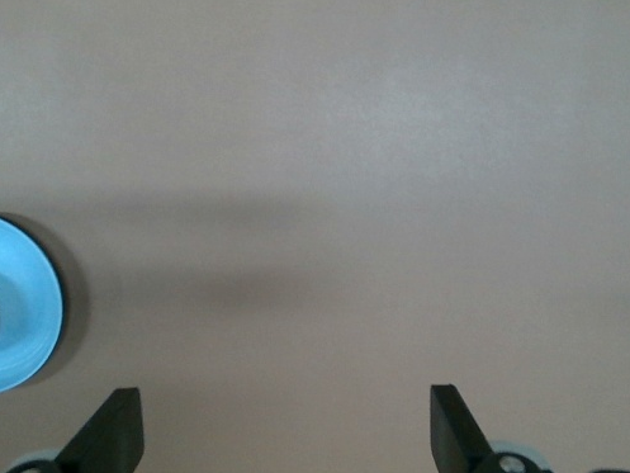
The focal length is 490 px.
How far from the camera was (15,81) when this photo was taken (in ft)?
1.657

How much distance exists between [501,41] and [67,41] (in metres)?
0.445

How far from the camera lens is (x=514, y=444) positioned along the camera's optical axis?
553 mm

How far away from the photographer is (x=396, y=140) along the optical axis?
503 mm

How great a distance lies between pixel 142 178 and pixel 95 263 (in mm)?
107

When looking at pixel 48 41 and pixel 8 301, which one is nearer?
pixel 48 41

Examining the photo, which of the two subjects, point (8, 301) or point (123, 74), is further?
point (8, 301)

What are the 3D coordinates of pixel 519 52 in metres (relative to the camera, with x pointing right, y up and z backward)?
(0.207, 0.187, -0.485)

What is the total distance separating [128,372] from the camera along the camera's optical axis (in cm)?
55.3

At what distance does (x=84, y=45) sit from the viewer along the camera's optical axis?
497 mm

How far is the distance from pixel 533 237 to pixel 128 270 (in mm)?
434

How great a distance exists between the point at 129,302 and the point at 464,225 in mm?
370

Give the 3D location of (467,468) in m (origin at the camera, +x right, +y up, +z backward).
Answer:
(0.036, -0.054, -0.117)

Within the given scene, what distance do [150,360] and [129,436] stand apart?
0.434 metres

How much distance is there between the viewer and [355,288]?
1.738 feet

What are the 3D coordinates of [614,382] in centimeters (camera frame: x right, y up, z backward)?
(32.8, -16.0, -53.8)

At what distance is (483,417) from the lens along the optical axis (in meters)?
0.549

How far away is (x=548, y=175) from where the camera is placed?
1.654 feet

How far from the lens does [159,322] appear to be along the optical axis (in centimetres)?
54.3

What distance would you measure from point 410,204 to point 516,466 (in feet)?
1.379
